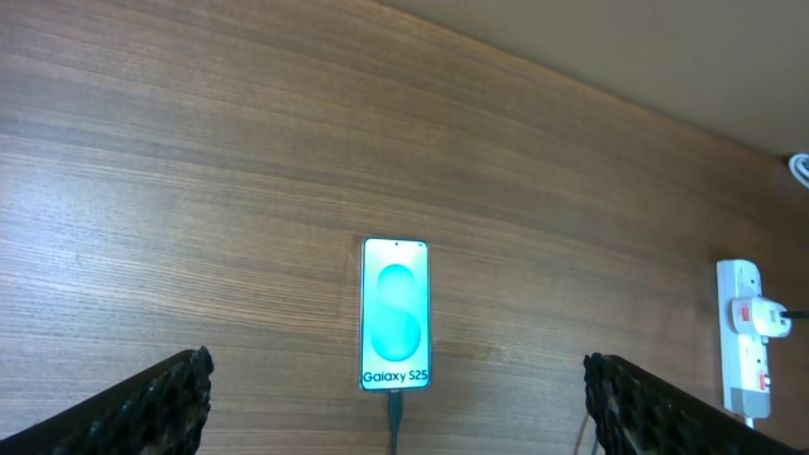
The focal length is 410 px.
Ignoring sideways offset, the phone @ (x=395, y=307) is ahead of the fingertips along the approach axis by 25.9 centimeters.
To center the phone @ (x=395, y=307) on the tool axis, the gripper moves 1.0 centimeters left and 17.6 centimeters down.
